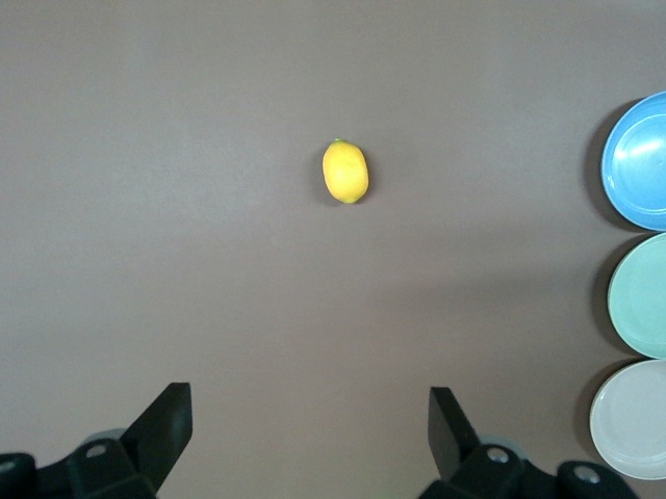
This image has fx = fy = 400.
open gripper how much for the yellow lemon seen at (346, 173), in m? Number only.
0.06
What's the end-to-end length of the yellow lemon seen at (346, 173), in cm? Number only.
9
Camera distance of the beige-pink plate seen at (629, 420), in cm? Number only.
64
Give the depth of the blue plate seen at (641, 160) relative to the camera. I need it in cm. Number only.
59
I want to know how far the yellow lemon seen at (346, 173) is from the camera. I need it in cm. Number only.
55
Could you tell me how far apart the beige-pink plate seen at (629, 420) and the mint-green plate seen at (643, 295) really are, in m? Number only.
0.20
